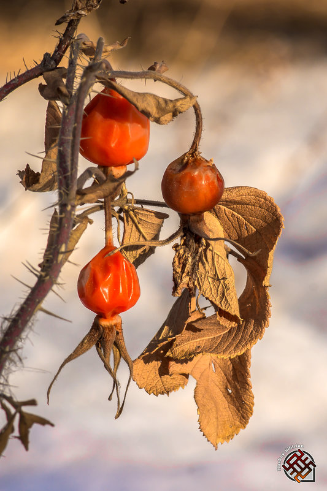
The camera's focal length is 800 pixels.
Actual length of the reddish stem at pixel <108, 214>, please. 1.9 cm
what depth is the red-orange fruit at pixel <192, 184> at 19.0 cm
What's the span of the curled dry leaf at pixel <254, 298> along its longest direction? 4.5 cm
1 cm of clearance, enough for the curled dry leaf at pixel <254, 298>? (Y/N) N
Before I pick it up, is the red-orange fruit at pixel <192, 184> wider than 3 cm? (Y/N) N
